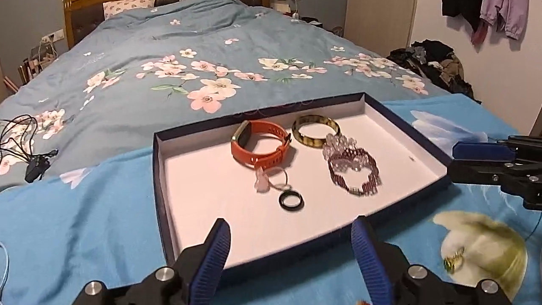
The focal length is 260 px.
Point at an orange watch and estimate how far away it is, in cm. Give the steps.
Position in the image: (251, 126)
Opposite edges: (234, 134), (285, 153)
Size in pixels = √((285 - 234)² + (153 - 134)²) = 54 px
True size ≈ 6.0 cm
Depth = focal length × true size / size in pixels = 260 × 6.0 / 54 = 28.9 cm
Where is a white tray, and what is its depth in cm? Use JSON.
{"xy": [202, 185], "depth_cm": 25.1}
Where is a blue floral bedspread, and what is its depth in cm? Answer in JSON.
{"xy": [94, 229], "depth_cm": 18.9}
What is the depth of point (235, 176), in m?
0.264
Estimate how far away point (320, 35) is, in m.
1.173
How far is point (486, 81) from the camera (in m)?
1.268
